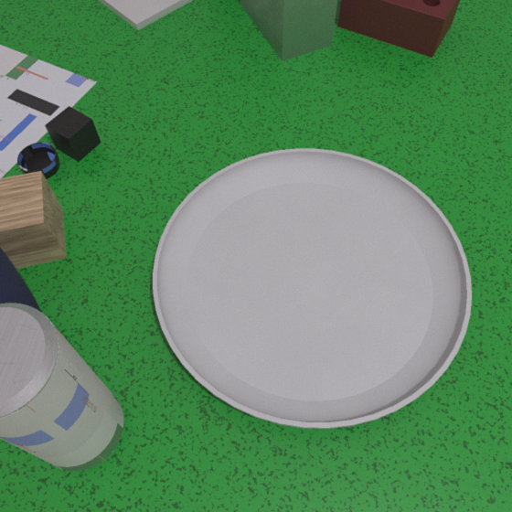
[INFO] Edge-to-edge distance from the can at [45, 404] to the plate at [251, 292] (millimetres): 46 mm
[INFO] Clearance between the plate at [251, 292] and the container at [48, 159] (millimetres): 123 mm
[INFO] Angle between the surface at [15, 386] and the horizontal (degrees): 0°
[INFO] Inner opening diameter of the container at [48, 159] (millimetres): 30 mm
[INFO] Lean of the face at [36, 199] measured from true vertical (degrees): 90°
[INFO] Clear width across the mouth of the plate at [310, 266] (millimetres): 218 mm
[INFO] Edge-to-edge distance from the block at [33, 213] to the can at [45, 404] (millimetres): 107 mm
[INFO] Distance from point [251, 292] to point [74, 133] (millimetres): 202 mm
